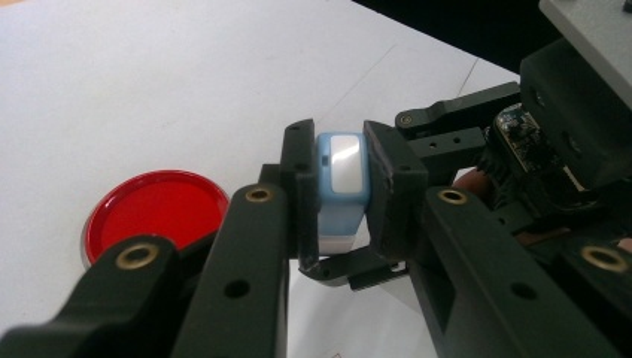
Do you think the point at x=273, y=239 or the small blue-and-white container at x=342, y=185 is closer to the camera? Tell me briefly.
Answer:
The point at x=273, y=239 is closer.
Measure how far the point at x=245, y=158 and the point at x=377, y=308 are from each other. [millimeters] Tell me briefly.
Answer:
Somewhere around 135 mm.
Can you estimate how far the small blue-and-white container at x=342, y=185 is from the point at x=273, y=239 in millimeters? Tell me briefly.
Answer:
Looks like 40 mm.
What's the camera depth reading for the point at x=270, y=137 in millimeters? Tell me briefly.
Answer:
Somewhere near 255 mm.
